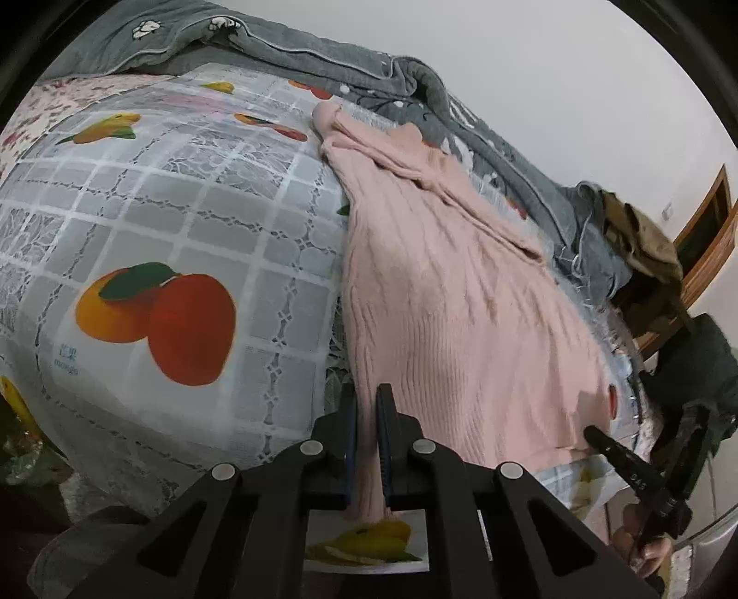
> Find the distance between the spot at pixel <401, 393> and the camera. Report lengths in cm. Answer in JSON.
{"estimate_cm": 12.8}
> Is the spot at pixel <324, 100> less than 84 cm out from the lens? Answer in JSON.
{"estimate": true}
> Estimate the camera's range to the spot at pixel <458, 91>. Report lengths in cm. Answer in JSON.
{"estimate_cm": 66.6}
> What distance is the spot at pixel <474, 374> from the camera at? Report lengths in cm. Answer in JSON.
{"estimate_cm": 15.4}
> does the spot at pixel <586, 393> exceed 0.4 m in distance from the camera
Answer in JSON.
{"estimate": false}
